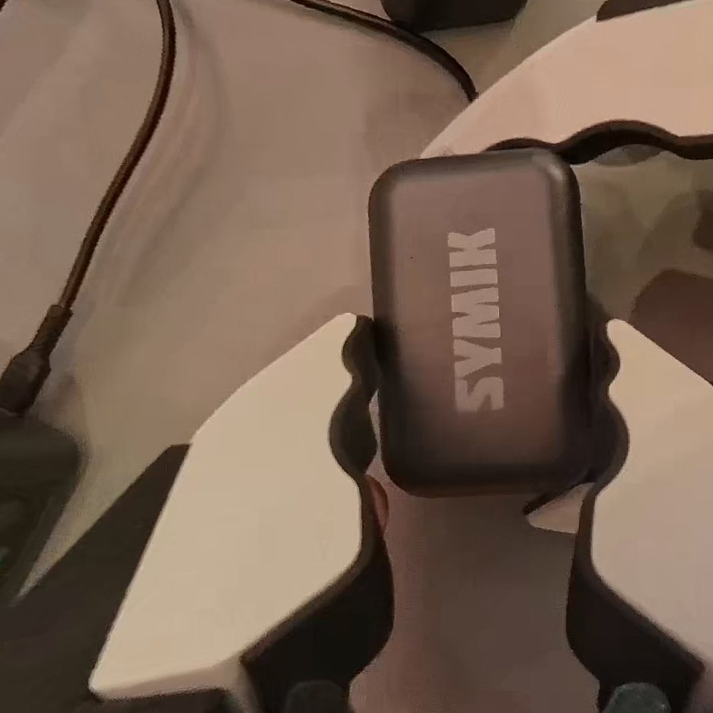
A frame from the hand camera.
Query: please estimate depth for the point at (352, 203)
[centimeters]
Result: 19.7
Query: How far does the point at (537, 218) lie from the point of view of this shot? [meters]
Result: 0.125
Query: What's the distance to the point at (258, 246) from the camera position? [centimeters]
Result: 20.1
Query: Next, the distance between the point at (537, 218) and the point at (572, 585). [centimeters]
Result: 8.0
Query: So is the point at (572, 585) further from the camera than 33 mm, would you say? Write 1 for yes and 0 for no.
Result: 1
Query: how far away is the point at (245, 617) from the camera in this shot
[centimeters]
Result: 6.9
